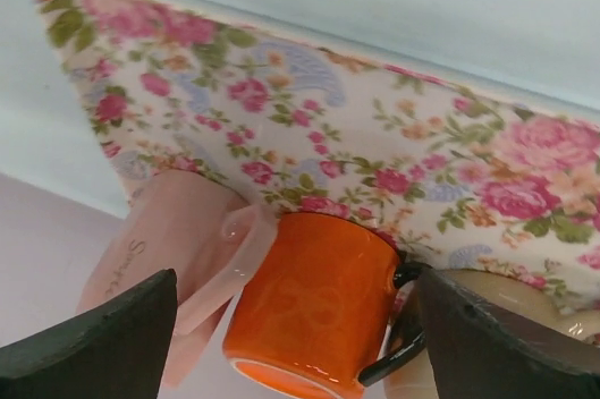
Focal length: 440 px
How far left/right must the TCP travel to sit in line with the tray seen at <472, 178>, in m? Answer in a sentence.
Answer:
Taken left-right from the claw, the tray seen at <472, 178> is located 0.07 meters right.
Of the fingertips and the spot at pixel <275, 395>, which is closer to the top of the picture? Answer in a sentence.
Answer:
The fingertips are closer to the top edge than the spot at pixel <275, 395>.
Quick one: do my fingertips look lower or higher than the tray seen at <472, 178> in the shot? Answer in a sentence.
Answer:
The fingertips are lower in the shot.
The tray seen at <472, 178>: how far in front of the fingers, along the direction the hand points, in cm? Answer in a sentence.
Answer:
Ignoring sideways offset, the tray seen at <472, 178> is ahead of the fingertips along the gripper's axis by 5 centimeters.
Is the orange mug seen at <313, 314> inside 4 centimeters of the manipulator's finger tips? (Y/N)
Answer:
N
